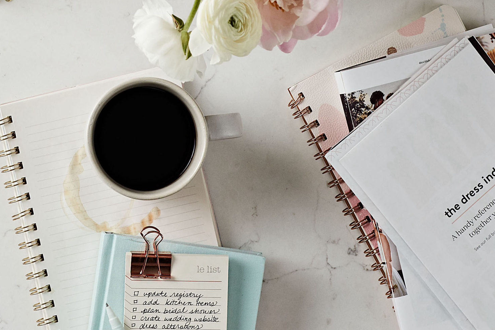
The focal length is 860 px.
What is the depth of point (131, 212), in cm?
65.3
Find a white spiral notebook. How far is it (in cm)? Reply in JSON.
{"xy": [74, 215], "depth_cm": 65.2}
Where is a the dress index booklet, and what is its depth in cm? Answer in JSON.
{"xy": [483, 205], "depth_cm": 65.7}
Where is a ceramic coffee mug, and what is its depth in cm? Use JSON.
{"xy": [201, 135], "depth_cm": 60.1}
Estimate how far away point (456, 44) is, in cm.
65.6
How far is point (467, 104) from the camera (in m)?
0.655
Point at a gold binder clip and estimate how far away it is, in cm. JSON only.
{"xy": [151, 259], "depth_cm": 64.0}
